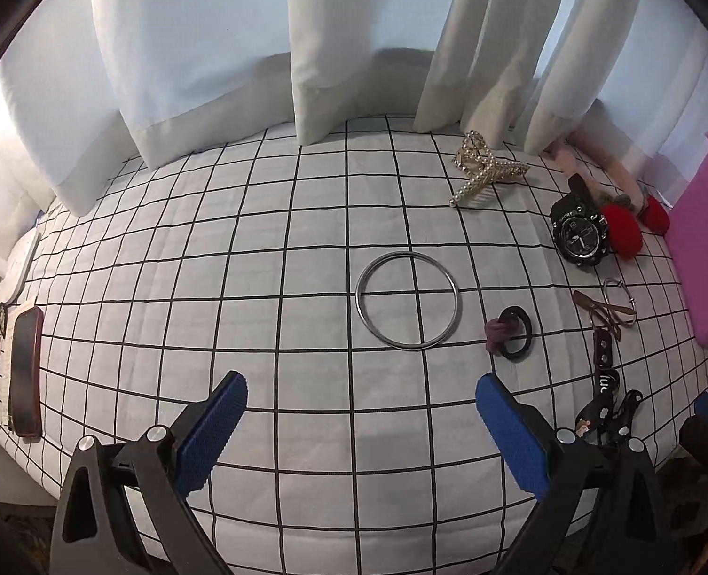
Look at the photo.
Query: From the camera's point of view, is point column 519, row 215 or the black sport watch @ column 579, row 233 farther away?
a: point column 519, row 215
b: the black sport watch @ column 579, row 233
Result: a
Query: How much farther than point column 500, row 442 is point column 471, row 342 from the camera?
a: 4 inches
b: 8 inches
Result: a
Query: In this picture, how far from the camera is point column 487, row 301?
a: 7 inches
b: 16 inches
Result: a
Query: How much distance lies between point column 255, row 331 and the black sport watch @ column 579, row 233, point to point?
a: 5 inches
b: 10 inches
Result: b
